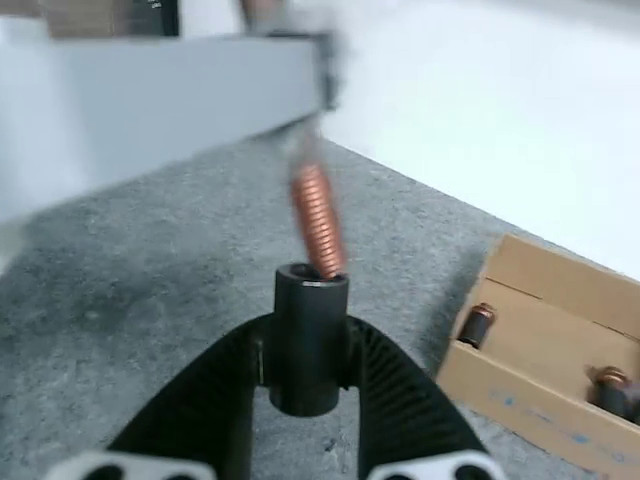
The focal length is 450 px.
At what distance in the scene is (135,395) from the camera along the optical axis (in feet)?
0.93

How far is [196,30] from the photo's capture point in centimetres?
68.5

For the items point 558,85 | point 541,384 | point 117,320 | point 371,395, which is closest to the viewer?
point 371,395

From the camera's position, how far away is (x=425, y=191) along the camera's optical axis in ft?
1.74

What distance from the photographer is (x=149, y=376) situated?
29.4 centimetres

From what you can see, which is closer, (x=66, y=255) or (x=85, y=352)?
(x=85, y=352)

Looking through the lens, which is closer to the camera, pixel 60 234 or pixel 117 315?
pixel 117 315

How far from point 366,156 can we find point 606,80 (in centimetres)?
27.3

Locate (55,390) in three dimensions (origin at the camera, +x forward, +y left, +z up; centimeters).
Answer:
(27.8, 17.0, -9.2)

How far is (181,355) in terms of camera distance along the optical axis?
12.17 inches

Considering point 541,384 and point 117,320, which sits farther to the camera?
point 117,320

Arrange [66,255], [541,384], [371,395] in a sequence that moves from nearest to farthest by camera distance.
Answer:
[371,395]
[541,384]
[66,255]

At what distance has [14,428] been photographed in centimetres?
25.6

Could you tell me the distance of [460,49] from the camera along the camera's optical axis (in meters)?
0.46

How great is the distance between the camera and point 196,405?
0.09 meters

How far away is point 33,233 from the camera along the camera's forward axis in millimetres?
387

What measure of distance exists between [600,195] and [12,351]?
50.6 centimetres

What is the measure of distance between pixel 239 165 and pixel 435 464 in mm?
479

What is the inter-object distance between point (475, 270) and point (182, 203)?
29.3 centimetres

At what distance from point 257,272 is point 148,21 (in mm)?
505

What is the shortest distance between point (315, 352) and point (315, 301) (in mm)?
14

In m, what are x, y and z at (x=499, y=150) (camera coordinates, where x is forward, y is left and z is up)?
(0.480, -0.178, 0.096)

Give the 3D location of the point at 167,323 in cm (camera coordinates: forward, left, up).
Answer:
(32.9, 11.9, -6.0)
